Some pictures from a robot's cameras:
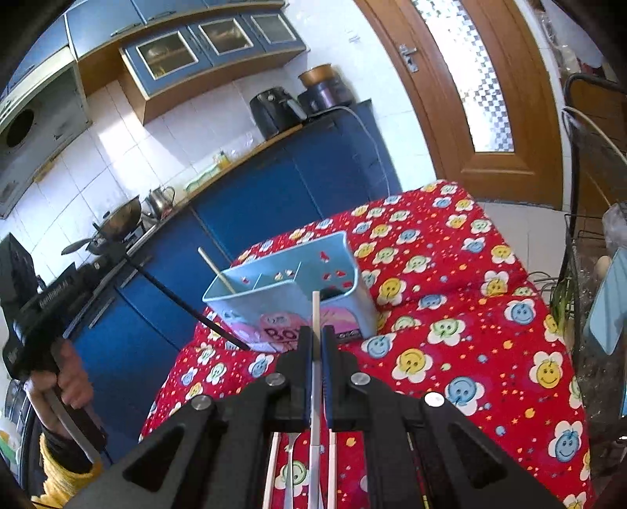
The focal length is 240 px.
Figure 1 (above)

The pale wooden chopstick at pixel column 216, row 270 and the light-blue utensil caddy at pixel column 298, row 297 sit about 150mm from each other.
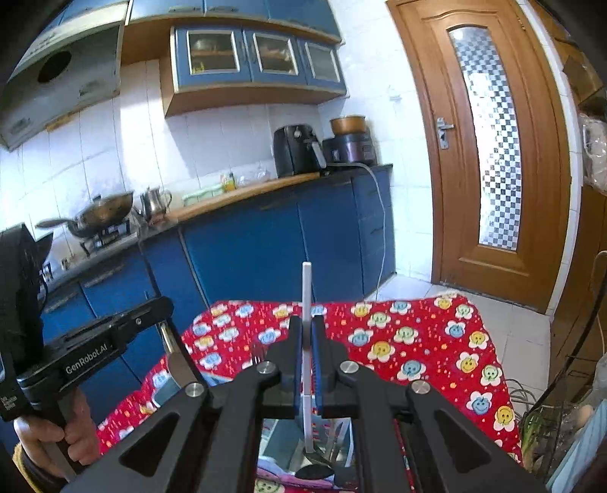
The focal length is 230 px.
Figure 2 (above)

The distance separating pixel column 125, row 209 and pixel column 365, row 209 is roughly 1169mm.
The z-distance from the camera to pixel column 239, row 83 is 802mm.
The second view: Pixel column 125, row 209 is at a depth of 670mm.
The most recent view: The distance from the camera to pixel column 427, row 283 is 1437mm.
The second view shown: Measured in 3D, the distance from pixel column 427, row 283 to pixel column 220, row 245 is 1339mm.
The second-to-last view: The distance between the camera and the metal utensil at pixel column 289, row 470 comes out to 173mm.
